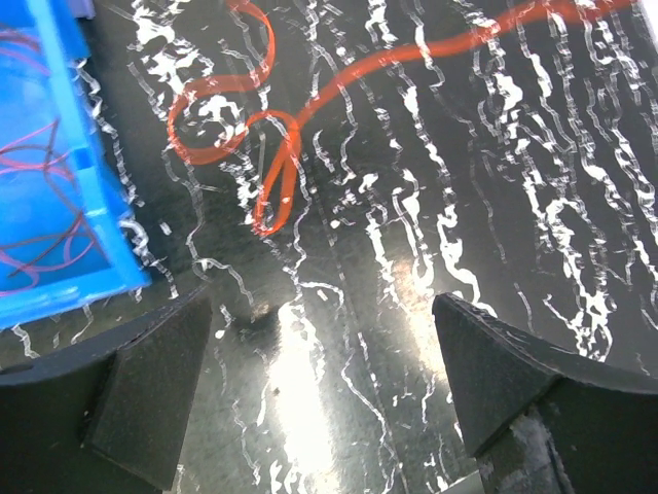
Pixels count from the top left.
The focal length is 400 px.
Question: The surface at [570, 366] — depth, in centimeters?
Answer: Somewhere near 8.0 centimetres.

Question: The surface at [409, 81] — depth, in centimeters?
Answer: Somewhere near 40.8 centimetres.

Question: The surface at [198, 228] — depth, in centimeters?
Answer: Somewhere near 33.0 centimetres.

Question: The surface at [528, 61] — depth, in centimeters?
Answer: Somewhere near 45.7 centimetres.

